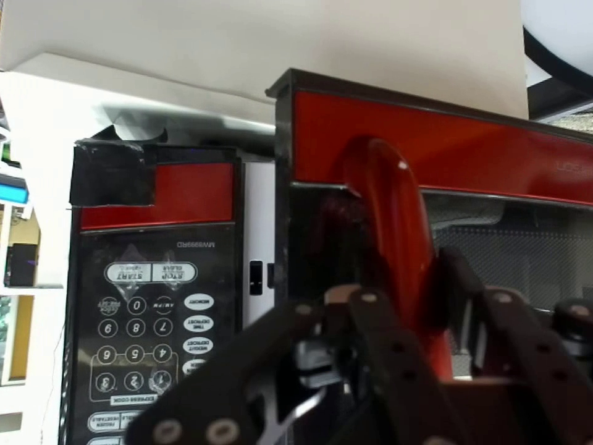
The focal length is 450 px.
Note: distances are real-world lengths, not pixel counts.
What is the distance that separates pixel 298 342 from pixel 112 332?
0.860 ft

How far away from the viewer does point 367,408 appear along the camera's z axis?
0.292 ft

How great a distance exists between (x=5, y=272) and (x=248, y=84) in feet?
14.455

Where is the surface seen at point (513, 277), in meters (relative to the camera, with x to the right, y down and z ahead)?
(0.124, 0.031, 0.250)

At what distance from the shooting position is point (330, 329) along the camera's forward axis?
0.121 m

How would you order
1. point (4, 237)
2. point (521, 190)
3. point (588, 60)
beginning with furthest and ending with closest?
point (4, 237)
point (588, 60)
point (521, 190)

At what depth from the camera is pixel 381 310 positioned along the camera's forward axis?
119mm

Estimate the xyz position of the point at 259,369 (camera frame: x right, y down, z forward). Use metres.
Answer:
(-0.008, 0.031, 0.098)

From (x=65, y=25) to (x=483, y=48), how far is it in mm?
376

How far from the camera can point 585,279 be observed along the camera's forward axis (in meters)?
0.262

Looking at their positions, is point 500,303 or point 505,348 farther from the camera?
point 500,303

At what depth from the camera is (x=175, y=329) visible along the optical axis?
0.338m

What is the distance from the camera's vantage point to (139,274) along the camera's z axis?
33.9cm

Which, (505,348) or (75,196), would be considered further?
(75,196)

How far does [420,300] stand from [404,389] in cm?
7.1

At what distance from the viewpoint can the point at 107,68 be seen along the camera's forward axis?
28.8 cm

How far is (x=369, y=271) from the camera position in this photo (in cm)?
15.0

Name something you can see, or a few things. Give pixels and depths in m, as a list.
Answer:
- red handle [395,204]: 0.162 m
